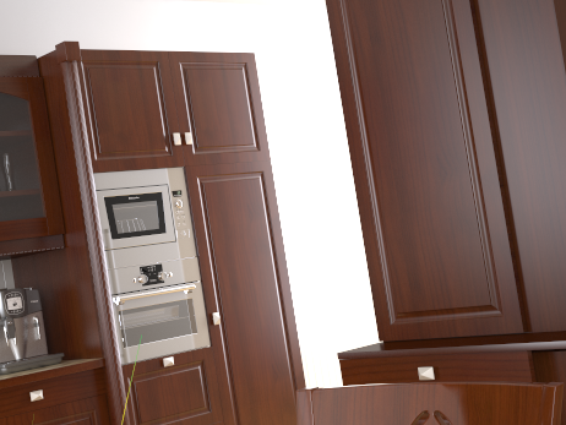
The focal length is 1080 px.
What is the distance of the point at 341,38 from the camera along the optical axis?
10.5 ft

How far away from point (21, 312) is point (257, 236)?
1.13 m

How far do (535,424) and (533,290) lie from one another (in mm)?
1866

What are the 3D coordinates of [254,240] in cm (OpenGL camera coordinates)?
(-13, -12, -477)

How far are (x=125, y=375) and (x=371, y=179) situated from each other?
60.7 inches

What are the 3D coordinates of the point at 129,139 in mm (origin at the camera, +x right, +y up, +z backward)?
(-624, 298, -4372)

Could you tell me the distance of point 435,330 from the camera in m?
3.04

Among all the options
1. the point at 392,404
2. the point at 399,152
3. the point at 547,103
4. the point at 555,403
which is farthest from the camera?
the point at 399,152

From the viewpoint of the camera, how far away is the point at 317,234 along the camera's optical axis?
231 inches

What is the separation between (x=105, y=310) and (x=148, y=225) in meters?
0.45

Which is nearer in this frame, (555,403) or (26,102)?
(555,403)

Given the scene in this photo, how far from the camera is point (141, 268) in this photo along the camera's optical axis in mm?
4336

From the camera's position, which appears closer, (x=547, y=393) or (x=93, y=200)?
(x=547, y=393)

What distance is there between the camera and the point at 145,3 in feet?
17.3

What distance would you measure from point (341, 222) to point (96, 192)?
6.78ft

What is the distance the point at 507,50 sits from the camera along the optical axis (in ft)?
9.25

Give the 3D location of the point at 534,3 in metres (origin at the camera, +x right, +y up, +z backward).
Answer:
(0.63, 0.53, -2.75)

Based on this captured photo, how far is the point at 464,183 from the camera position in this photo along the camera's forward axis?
2922 mm

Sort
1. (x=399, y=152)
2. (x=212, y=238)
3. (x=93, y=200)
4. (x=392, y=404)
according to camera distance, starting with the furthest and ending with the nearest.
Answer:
1. (x=212, y=238)
2. (x=93, y=200)
3. (x=399, y=152)
4. (x=392, y=404)

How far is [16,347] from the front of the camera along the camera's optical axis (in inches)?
163

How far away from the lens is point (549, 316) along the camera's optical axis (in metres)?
2.80

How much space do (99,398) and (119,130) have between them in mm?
1069

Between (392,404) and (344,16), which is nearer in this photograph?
(392,404)
